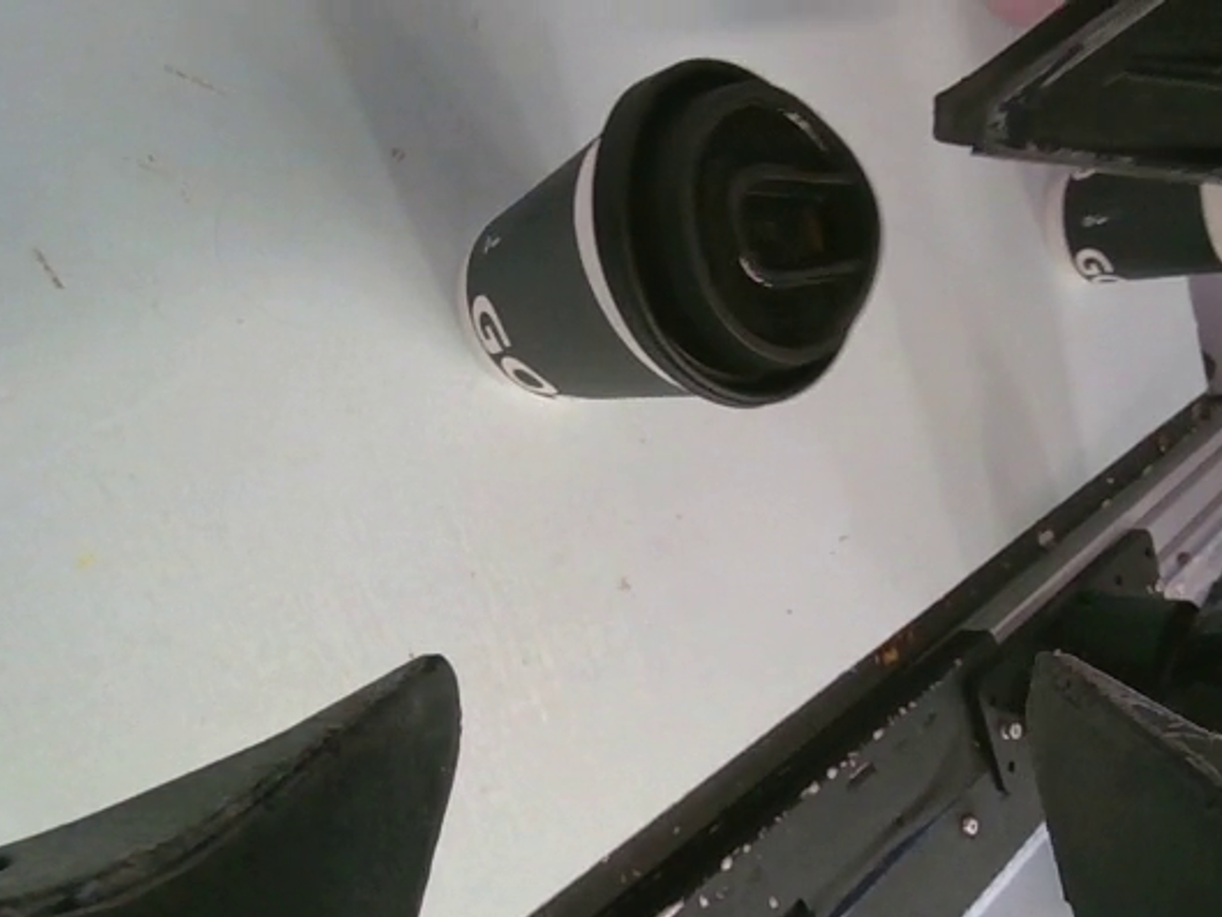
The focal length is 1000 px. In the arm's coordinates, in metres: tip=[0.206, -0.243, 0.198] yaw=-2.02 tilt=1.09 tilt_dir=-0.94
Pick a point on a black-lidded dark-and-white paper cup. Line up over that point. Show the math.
Black-lidded dark-and-white paper cup: pixel (668, 278)
Spot straight below the gripper: (311, 626)
Error right in the picture ≈ 0.045 m
Error up in the picture ≈ 0.086 m
Picture right, in the arm's axes = (cos(yaw), sin(yaw)) = (cos(-2.02), sin(-2.02)) = (-0.434, -0.901)
Picture up, in the arm's axes = (-sin(yaw), cos(yaw)) = (0.901, -0.434)
Move = error right × picture right + error up × picture up = 0.045 × (-0.434, -0.901) + 0.086 × (0.901, -0.434) = (0.058, -0.078) m
New position = tip + move = (0.206, -0.243) + (0.058, -0.078) = (0.264, -0.321) m
Length of the move = √(0.058² + (-0.078)²) = 0.097 m
Lined up already (within 0.02 m)? 0.097 ≥ 0.02, so no
